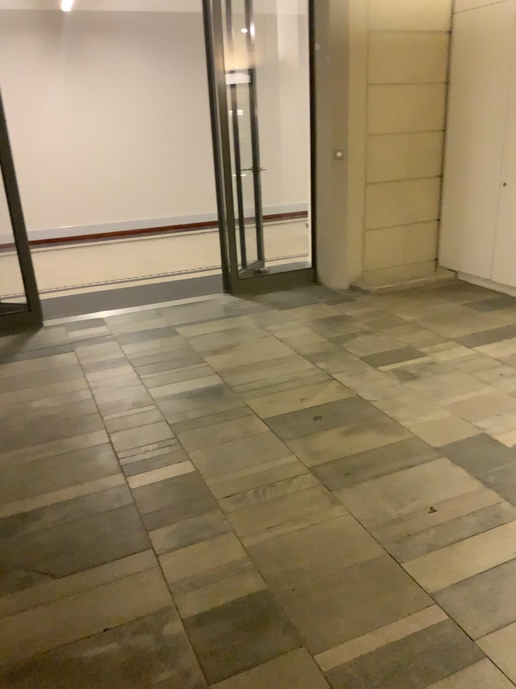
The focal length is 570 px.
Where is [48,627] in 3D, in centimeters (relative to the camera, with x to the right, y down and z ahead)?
(-66, 91, 180)

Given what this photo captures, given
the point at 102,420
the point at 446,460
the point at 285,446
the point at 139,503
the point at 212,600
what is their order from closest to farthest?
the point at 212,600, the point at 139,503, the point at 446,460, the point at 285,446, the point at 102,420

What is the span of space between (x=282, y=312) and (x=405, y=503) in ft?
8.49

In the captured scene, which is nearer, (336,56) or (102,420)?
(102,420)

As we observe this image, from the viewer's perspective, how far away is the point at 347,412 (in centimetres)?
305

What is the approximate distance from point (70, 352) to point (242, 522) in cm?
229

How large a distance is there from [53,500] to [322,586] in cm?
120

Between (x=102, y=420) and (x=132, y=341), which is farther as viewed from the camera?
(x=132, y=341)

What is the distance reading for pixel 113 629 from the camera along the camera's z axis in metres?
1.78

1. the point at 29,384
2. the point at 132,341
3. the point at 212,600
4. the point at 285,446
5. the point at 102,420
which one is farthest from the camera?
the point at 132,341

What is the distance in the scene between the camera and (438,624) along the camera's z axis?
1741mm

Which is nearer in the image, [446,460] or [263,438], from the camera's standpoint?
[446,460]

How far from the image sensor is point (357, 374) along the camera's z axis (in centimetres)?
348

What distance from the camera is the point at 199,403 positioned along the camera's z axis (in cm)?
321

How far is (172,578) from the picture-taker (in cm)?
196

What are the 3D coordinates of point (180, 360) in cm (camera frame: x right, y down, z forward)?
(-51, 16, 381)

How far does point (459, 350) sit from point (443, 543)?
1905 millimetres

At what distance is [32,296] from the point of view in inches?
180

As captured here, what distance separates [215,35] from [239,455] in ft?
11.6

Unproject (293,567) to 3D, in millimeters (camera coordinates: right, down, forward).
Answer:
(125, 801, 1985)

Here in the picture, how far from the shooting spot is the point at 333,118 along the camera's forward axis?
16.1ft

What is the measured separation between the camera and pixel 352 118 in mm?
4793

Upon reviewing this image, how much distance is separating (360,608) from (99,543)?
0.98 metres
